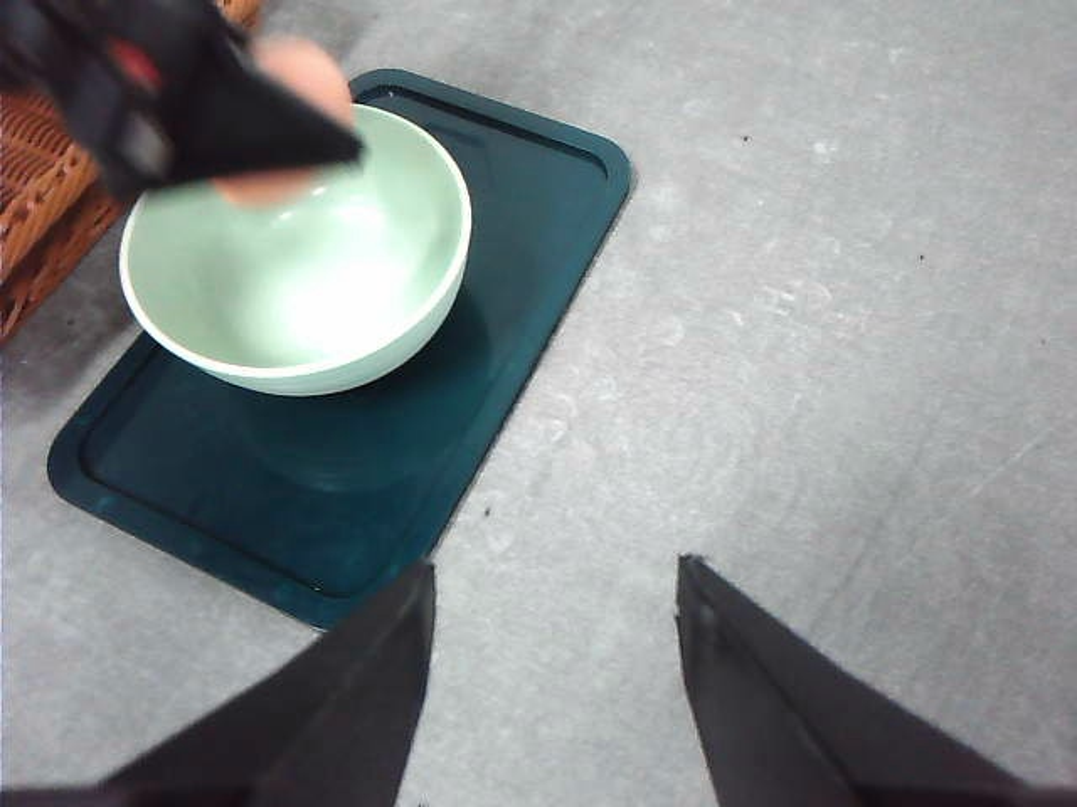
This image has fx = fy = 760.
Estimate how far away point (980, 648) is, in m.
0.287
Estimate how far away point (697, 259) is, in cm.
36.7
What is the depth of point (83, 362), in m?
0.342
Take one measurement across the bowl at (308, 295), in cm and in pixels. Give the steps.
True size ≈ 12.5 cm
Edges: (149, 333), (468, 198)
Apparent size = √((468 - 149)² + (333 - 198)²) = 346 px
